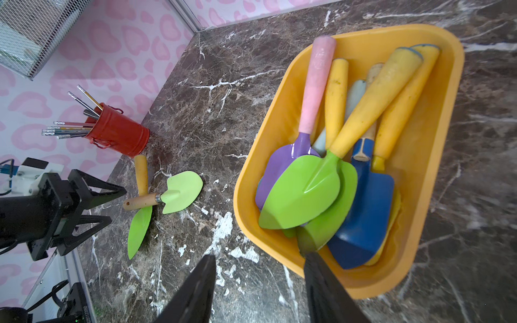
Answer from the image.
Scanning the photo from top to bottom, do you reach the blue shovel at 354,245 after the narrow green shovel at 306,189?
yes
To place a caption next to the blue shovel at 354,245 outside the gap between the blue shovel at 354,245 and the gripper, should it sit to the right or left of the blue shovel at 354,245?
right
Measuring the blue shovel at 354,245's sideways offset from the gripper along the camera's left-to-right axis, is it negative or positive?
positive
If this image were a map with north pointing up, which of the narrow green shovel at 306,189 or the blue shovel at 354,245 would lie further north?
the narrow green shovel
